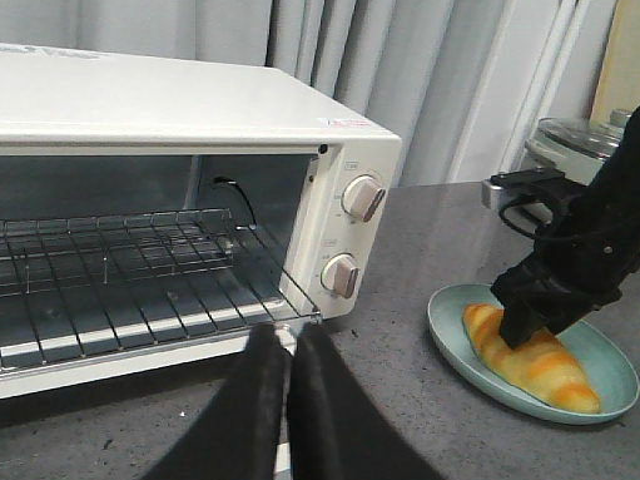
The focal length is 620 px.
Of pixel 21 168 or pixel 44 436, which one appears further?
pixel 21 168

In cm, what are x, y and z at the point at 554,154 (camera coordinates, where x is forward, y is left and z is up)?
(93.6, -34.9, 12.8)

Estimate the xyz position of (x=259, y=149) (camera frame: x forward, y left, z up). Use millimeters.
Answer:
(430, 42, 64)

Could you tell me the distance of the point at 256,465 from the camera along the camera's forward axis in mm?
71

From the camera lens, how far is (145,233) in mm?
605

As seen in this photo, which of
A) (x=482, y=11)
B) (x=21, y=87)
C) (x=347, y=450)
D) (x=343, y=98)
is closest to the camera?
(x=347, y=450)

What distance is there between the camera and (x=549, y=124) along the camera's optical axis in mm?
992

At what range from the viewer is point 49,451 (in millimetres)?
404

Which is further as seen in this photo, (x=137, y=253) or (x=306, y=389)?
(x=137, y=253)

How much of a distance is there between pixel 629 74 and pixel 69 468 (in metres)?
1.126

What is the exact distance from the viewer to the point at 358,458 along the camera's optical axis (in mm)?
73

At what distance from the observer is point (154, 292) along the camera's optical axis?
52.2 centimetres

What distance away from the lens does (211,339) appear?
0.481 m

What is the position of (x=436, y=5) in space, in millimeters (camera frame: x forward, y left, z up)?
(857, -164, 329)

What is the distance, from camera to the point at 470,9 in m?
0.923

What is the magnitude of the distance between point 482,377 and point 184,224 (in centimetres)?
31.9

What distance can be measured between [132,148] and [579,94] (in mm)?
987

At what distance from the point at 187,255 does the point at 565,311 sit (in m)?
0.338

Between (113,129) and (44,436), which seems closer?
(113,129)

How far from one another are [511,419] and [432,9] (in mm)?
568

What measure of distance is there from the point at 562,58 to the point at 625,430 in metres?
0.699

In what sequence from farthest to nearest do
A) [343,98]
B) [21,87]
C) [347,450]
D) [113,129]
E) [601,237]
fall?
[343,98] > [601,237] > [21,87] > [113,129] > [347,450]

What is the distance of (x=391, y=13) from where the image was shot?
81.5 centimetres
